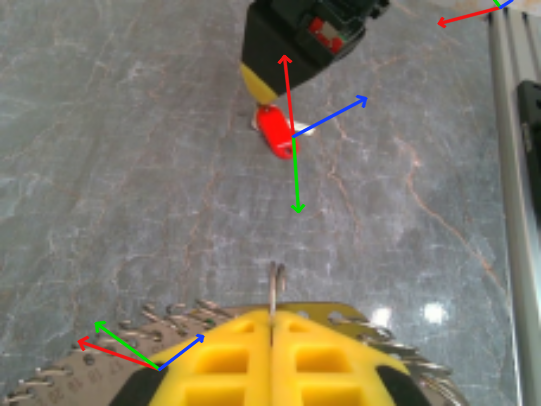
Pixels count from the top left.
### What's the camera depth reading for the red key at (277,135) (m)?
0.265 m

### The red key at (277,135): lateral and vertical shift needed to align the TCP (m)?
right by 0.005 m / up by 0.005 m

